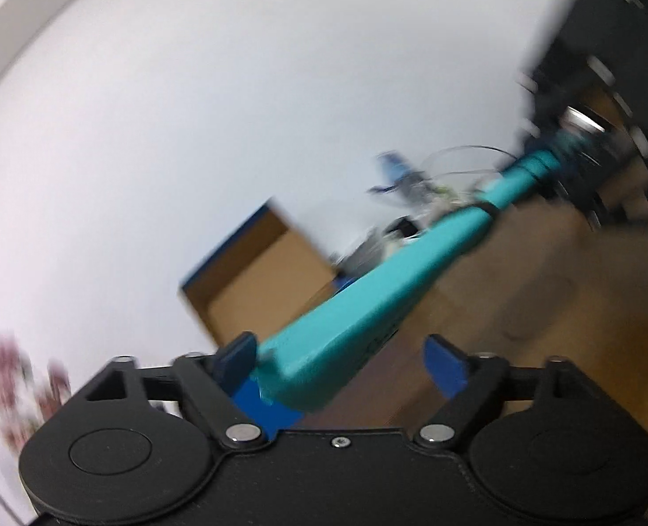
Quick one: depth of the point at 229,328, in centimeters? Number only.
70.1
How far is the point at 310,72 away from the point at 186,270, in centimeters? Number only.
60.3
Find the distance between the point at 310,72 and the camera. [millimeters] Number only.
773
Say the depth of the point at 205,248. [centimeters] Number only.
77.7
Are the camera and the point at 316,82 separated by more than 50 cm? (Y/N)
Y.
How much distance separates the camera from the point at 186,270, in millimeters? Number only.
776
